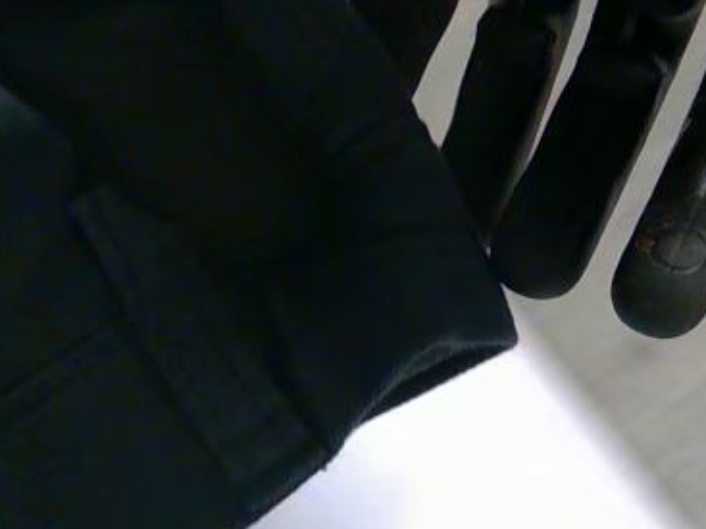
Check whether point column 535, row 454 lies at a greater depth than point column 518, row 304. No.
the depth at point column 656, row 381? Roughly 57.8 centimeters.
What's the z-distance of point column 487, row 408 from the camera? Roughly 51.5 centimeters.
